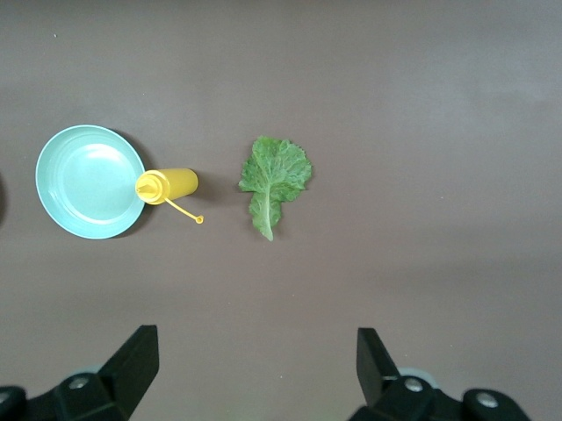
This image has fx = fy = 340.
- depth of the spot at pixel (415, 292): 60.7 cm
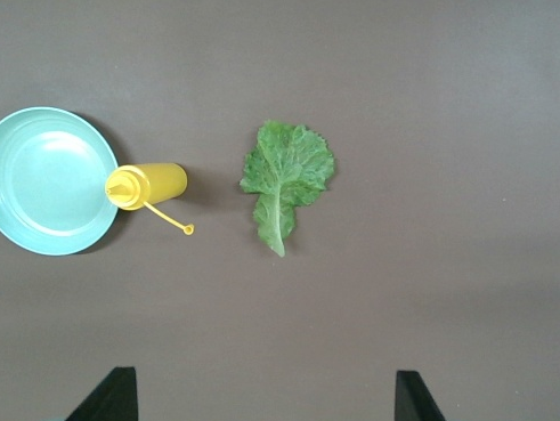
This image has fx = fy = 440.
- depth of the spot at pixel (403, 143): 57.0 cm
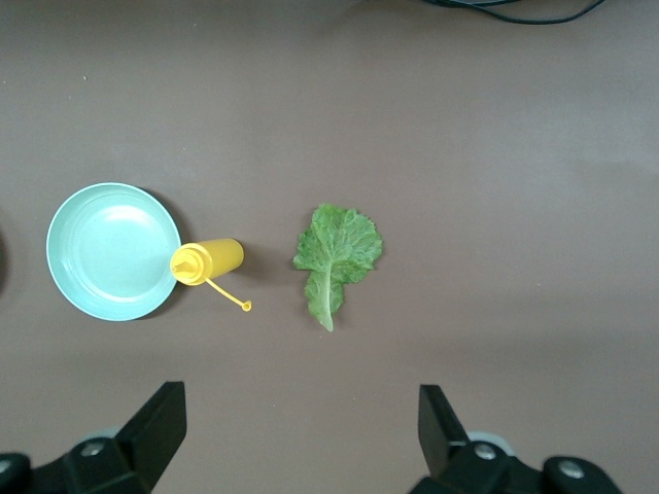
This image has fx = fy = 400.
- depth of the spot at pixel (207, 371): 59.9 cm
